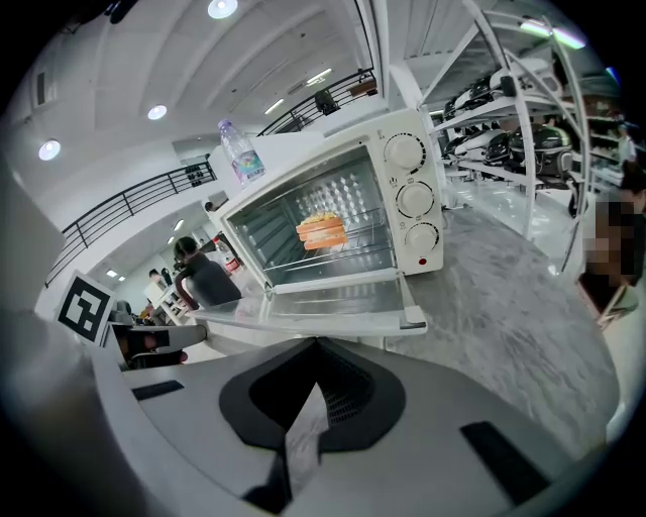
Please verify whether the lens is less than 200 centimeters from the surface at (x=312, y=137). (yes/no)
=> No.
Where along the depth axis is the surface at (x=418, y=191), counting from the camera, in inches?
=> ~6.7 inches.
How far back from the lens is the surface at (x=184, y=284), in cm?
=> ~37.2 centimeters.
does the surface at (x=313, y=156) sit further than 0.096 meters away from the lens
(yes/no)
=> Yes.
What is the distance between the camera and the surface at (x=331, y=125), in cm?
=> ~367.3 centimeters.
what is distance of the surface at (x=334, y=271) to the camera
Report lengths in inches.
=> ~14.3 inches.
